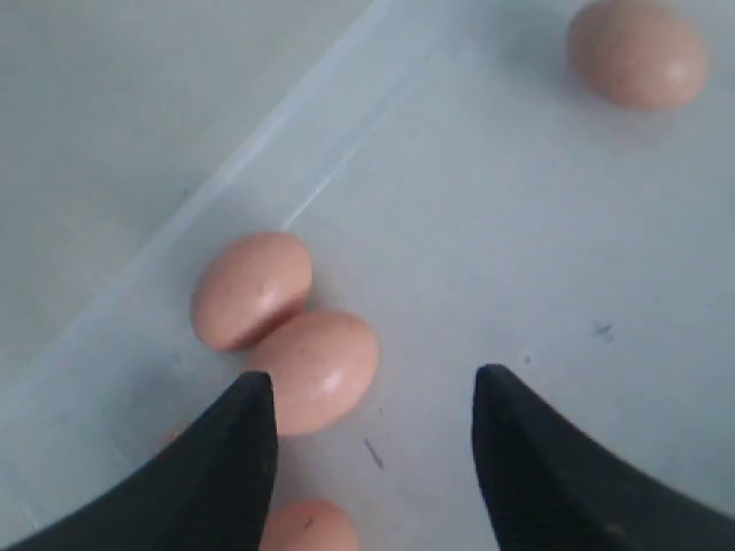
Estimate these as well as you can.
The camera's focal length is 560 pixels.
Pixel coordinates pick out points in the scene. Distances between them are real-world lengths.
What is the distance between pixel (129, 375) and pixel (530, 385), measured point to point?
18.4 centimeters
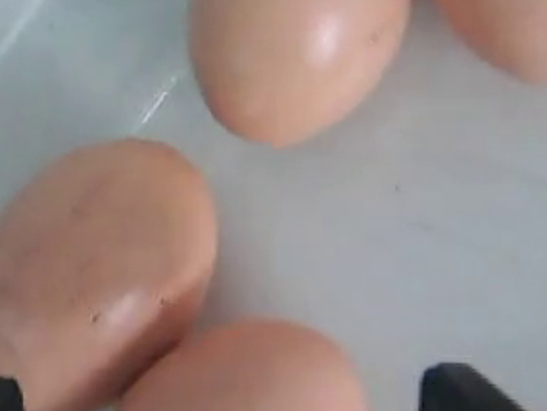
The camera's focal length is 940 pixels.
What is the distance between pixel (319, 72) and pixel (311, 252), measured point to point?
4.6 centimeters
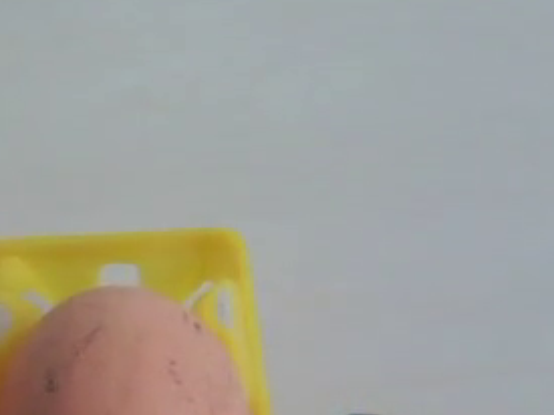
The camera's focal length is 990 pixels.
What is the distance between pixel (403, 105) and pixel (125, 127), measured point to point?
7.5 centimeters
